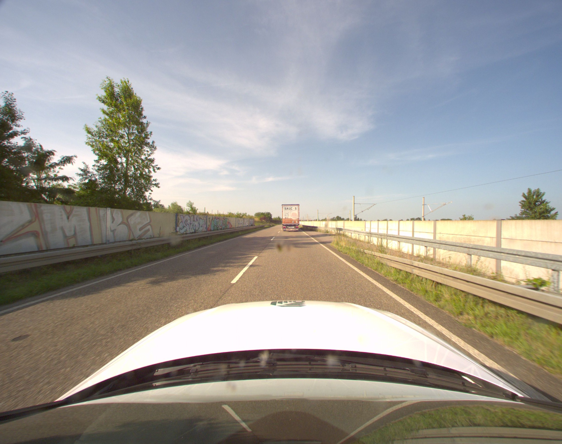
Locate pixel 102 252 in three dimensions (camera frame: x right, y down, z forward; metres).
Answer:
(-5.98, 1.01, 6.89)

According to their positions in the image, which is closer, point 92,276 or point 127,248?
point 92,276

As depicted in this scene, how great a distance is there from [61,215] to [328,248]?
11363 mm

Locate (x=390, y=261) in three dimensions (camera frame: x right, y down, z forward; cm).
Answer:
(311, 119, 619)

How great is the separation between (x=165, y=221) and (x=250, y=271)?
1090 cm

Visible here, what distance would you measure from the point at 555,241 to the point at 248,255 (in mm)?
13577

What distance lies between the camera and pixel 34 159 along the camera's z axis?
39.6 ft

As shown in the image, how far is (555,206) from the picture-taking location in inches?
1684

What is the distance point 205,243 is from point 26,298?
366 inches

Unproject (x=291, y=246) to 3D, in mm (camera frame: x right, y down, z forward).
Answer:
(397, 1489, 12386)

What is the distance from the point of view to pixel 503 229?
11.5 meters

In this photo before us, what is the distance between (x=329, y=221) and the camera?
5969 centimetres

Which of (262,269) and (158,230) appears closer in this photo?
(262,269)

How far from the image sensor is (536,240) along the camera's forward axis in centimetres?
994

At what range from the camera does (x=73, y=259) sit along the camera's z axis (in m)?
5.94

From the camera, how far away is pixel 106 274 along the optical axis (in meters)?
6.15

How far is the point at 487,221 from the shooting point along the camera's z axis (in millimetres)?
12365

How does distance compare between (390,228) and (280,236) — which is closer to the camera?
(280,236)

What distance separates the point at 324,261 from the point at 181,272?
4782 millimetres

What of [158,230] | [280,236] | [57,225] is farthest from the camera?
[280,236]

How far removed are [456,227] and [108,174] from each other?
24514 millimetres

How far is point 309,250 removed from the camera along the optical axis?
10.6 metres

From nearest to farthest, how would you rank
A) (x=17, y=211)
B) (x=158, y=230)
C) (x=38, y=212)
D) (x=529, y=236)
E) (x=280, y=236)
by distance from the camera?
(x=17, y=211)
(x=38, y=212)
(x=529, y=236)
(x=158, y=230)
(x=280, y=236)
